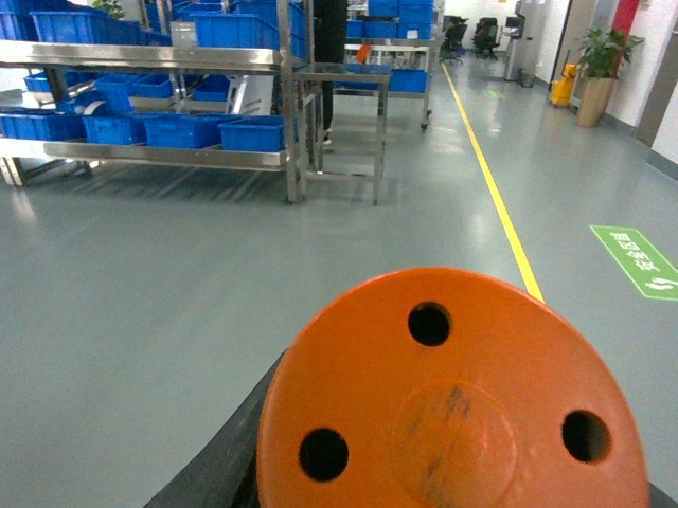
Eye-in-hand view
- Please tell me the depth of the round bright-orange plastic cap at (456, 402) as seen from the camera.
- The round bright-orange plastic cap at (456, 402) sits 7.2 centimetres from the camera.
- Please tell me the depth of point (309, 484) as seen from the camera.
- Point (309, 484) sits 6.9 centimetres from the camera.
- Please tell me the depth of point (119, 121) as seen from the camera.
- Point (119, 121) sits 256.0 centimetres from the camera.
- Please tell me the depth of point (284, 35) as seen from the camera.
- Point (284, 35) sits 224.0 centimetres from the camera.
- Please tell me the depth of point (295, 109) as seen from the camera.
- Point (295, 109) sits 248.3 centimetres from the camera.
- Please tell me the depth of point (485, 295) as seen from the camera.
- Point (485, 295) sits 7.7 centimetres from the camera.
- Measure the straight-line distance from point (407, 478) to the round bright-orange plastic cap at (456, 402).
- Going straight from point (407, 478) to the round bright-orange plastic cap at (456, 402) covers 1.5 centimetres.
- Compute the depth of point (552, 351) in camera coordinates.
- The camera is separated from point (552, 351) by 7.4 centimetres.
